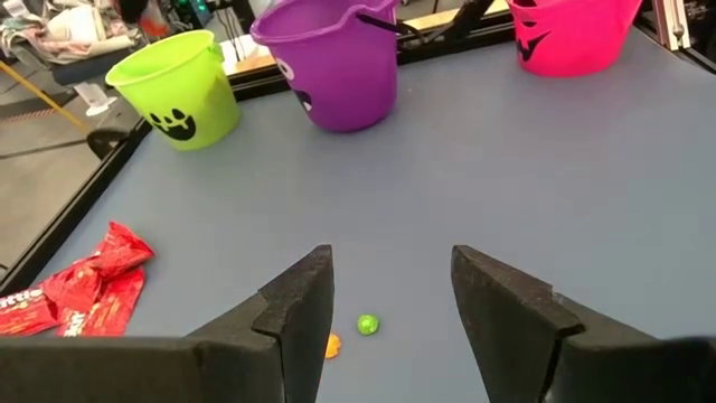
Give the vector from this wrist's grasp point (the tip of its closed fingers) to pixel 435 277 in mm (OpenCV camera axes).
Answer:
(47, 35, 166)

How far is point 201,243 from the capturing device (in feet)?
1.20

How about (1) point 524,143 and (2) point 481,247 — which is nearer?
(2) point 481,247

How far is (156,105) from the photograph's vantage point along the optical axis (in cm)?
45.1

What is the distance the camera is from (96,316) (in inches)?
12.59

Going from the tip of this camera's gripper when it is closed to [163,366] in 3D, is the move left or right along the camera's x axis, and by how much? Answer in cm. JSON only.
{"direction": "left", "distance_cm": 2.9}

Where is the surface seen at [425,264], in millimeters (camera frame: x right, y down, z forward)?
(51, 46, 285)

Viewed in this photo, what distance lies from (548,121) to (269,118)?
36.2cm

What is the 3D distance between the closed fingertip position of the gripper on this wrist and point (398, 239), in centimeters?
20.2

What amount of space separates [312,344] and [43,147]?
3.93m

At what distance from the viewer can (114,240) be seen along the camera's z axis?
0.38 m

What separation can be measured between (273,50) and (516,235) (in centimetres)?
29.0

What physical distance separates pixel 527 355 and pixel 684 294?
0.764 ft

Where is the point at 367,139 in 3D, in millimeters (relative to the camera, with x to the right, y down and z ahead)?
(8, -77, 425)

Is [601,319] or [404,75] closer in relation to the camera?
[601,319]

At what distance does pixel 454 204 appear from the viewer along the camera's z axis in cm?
32.1

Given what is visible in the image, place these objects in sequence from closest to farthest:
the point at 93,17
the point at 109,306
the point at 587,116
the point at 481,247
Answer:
1. the point at 481,247
2. the point at 109,306
3. the point at 587,116
4. the point at 93,17

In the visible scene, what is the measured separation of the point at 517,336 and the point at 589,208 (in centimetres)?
26.3

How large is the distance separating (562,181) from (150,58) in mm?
554

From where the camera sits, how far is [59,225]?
1.399 feet

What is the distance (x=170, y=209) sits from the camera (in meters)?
0.42

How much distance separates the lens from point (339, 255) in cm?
31.2

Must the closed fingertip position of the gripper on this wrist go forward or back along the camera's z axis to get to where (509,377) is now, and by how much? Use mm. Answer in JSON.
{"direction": "back", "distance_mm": 36}

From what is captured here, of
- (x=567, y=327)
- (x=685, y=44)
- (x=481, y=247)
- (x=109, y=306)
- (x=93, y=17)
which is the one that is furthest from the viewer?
(x=93, y=17)

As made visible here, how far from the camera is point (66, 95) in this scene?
3.41m

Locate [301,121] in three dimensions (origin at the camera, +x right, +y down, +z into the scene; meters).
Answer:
(-0.081, -0.114, 0.493)

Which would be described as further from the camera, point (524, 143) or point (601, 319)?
point (524, 143)
